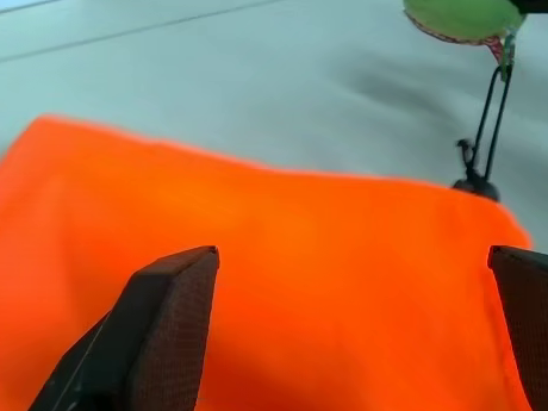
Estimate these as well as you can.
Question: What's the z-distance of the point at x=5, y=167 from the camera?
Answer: 0.189 m

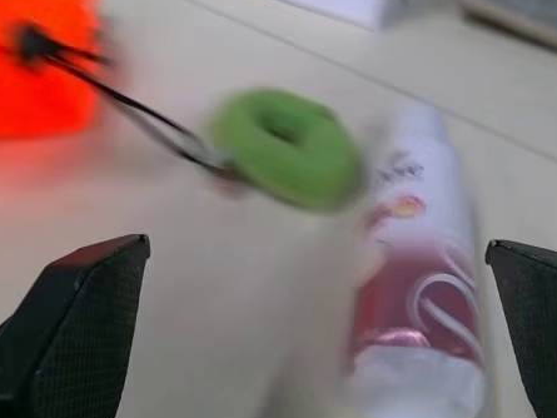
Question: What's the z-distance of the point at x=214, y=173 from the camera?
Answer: 0.216 m

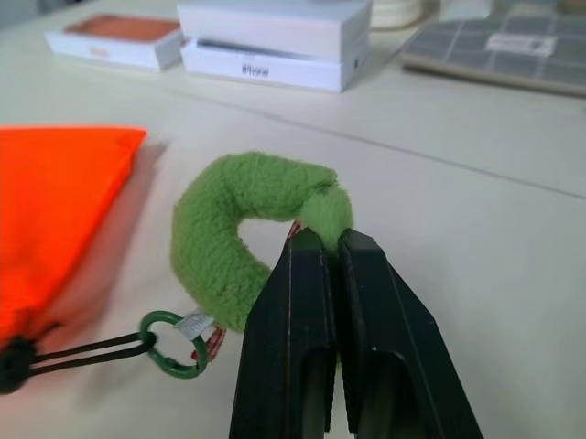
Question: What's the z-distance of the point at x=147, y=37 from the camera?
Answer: 0.407 m

